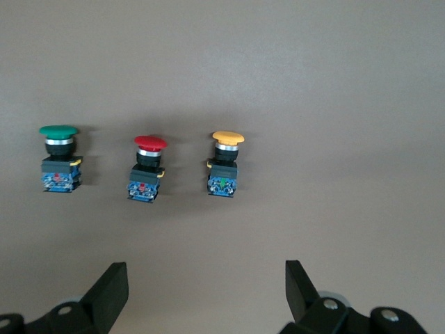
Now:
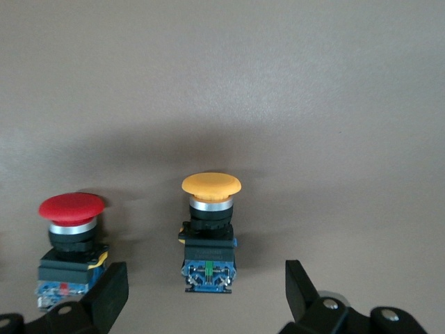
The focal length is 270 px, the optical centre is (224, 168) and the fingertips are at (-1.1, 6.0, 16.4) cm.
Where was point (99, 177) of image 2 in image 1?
[162, 129]
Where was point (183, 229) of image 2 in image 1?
[209, 161]
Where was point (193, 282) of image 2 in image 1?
[213, 189]
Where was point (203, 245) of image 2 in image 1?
[221, 168]
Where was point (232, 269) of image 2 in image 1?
[235, 184]
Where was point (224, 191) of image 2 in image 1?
[236, 139]
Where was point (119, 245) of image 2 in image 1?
[169, 169]
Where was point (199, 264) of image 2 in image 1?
[218, 179]
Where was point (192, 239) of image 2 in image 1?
[215, 165]
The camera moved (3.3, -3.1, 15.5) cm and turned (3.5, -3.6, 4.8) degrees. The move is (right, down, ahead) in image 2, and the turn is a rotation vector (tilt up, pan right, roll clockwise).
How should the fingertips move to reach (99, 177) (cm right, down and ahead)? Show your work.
Same point in image 1: (162, 129)
Lens distortion: small
Without the rotation = (162, 129) rotated by (-3.5, 3.6, -4.8) degrees = (178, 151)
Shift in x = 178 − 99 = 79 px
Pixels from centre = 178 − 224 = -46 px
Depth = (focal length × move right − pixels from centre × move ahead) / shift = (270 × 3.3 − (-46) × 15.5) / 79 = (891 − (-713)) / 79 = 1604 / 79 = 20.3 cm
Right of the camera = (x − centre x) × depth / focal length = (99 − 224) × 20.3 / 270 = -9.4 cm
Down from the camera = (y − centre y) × depth / focal length = (177 − 168) × 20.3 / 270 = 0.7 cm
From the fingertips = (right, down, depth) − fingertips = (-9.4, 0.7, 20.3) − (-1.1, 6.0, 16.4) = (-8.3, -5.3, 3.9) cm
Between the fingers? no
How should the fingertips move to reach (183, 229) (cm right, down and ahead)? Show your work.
Same point in image 1: (209, 161)
Lens distortion: small
Without the rotation = (209, 161) rotated by (-3.5, 3.6, -4.8) degrees = (226, 178)
Shift in y = 178 − 229 = -51 px
Pixels from centre = 178 − 168 = 10 px
Depth = (focal length × move down − pixels from centre × move ahead) / shift = (270 × (-3.1) − 10 × 15.5) / (-51) = (-837 − 155) / (-51) = -992 / (-51) = 19.5 cm
Right of the camera = (x − centre x) × depth / focal length = (183 − 224) × 19.5 / 270 = -3.0 cm
Down from the camera = (y − centre y) × depth / focal length = (229 − 168) × 19.5 / 270 = 4.4 cm
From the fingertips = (right, down, depth) − fingertips = (-3.0, 4.4, 19.5) − (-1.1, 6.0, 16.4) = (-1.9, -1.6, 3.1) cm
Between the fingers? no
